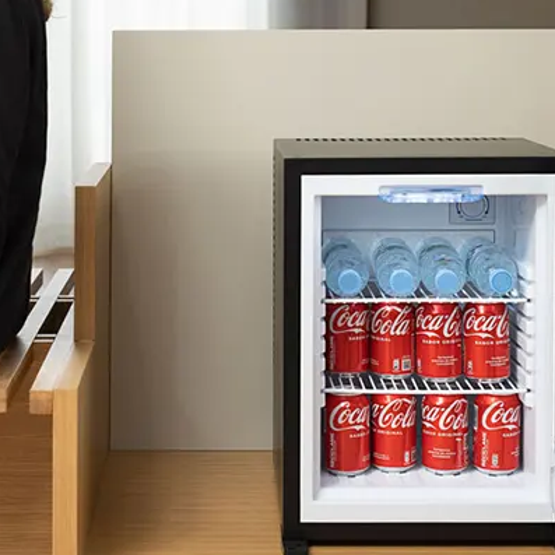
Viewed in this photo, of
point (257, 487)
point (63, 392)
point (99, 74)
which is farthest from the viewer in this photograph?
point (99, 74)

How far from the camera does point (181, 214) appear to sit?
2480 millimetres

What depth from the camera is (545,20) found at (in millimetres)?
6131

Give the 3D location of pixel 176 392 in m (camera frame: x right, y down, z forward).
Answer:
(-0.18, 0.20, 2.52)

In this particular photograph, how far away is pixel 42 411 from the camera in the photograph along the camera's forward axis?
6.08 feet

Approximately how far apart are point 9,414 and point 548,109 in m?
1.05

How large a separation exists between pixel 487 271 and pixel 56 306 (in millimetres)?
761

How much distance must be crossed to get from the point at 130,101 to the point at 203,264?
0.31 m

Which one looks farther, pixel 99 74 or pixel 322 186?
pixel 99 74

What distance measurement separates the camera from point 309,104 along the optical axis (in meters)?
2.44

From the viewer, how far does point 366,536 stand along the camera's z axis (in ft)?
6.77

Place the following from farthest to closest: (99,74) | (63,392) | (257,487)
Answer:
(99,74), (257,487), (63,392)

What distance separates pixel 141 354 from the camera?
2.51m

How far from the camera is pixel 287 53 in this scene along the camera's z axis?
7.98 ft

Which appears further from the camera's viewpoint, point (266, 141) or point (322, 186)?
point (266, 141)

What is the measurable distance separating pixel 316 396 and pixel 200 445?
54 cm

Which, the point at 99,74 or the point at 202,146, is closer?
the point at 202,146

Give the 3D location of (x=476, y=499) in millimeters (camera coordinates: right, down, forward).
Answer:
(289, 324, 2086)

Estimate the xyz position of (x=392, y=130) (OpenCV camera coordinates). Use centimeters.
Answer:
(20, -25, 244)

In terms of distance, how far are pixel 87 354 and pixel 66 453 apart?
0.21m

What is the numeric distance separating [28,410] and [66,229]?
13.9 ft

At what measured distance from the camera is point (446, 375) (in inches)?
85.8

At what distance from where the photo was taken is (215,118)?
8.04 ft
